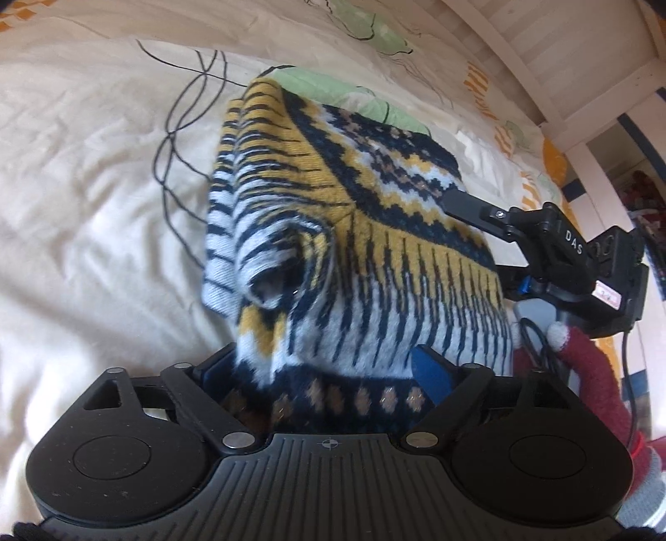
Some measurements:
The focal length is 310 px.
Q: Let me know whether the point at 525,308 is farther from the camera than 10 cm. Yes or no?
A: yes
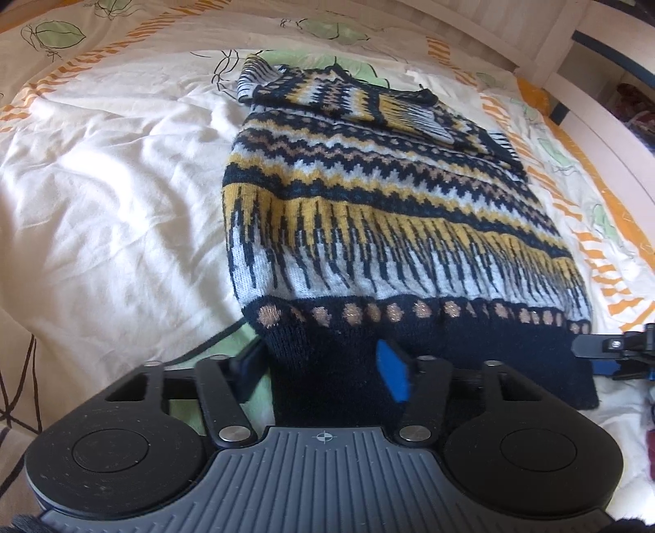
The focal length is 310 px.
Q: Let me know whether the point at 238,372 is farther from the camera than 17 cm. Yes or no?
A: no
